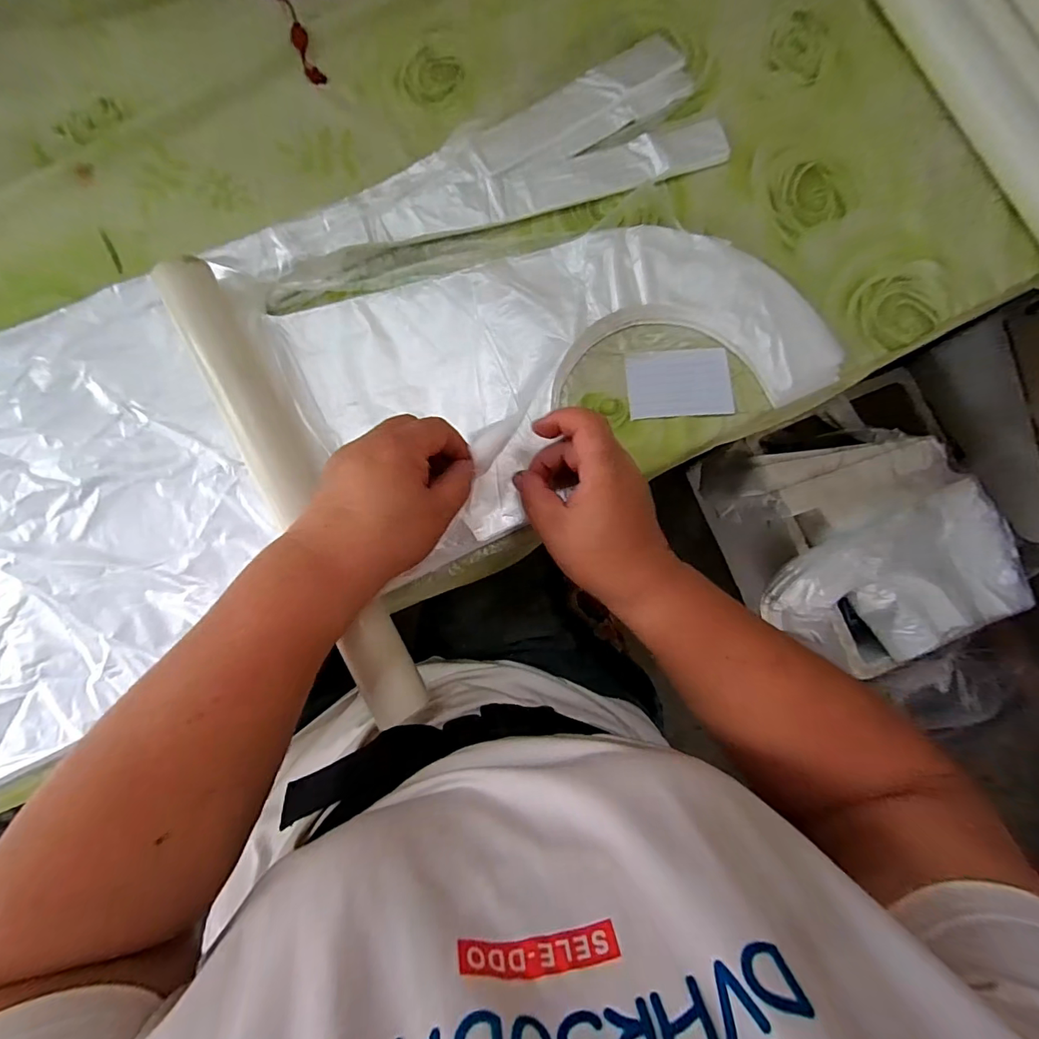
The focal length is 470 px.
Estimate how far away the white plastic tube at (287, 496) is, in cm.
33.4
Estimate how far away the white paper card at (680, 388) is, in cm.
39.5
